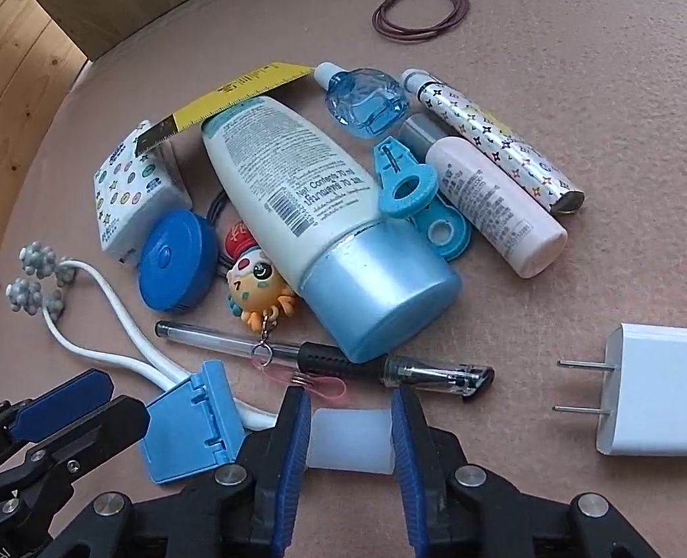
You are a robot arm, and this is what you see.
- What's the straight distance from the surface at 499,374 over to the surface at 289,237?
(A) 0.078 m
(B) 0.110 m
- (A) 0.078 m
- What's the straight distance from the surface at 247,466 over to the surface at 465,256?
(A) 0.095 m
(B) 0.158 m
(C) 0.441 m
(D) 0.264 m
- (A) 0.095 m
- What's the straight distance from the surface at 387,367 over to the surface at 570,324?
(A) 0.060 m
(B) 0.173 m
(C) 0.294 m
(D) 0.101 m
- (A) 0.060 m
- please estimate depth for the surface at 499,374
(A) 0.400 m
(B) 0.216 m
(C) 0.117 m
- (C) 0.117 m
- Which has the lower depth value, the surface at 247,466 or the surface at 465,256?
(A) the surface at 465,256
(B) the surface at 247,466
- (B) the surface at 247,466
